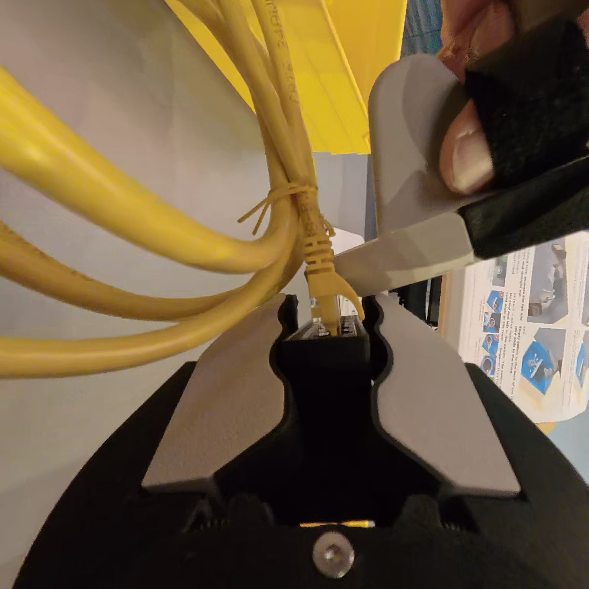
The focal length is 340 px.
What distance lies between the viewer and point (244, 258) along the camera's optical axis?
0.075 m

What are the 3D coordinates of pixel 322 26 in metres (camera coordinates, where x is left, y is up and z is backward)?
(-0.019, 0.154, -0.211)

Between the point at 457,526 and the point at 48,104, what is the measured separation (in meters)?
0.233

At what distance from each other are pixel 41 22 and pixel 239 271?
18.9 centimetres

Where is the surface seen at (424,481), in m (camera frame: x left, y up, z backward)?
(-0.025, -0.036, -0.059)

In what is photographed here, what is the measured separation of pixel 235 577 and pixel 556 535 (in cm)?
5.1

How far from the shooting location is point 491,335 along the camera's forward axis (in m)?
0.414

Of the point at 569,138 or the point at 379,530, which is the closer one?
the point at 379,530

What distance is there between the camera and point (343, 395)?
0.086 m

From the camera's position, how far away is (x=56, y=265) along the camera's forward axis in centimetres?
7.2

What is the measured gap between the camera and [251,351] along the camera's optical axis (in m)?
0.095

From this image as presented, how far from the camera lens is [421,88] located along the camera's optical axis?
0.092 m

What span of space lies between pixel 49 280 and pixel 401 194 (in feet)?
0.279

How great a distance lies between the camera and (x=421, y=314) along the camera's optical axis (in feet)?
5.896

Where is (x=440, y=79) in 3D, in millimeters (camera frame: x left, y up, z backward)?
(-40, 57, -91)

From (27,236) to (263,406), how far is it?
0.161m

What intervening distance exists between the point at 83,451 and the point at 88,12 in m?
0.232

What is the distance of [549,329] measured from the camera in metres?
0.440

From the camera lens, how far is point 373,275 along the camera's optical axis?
103 millimetres
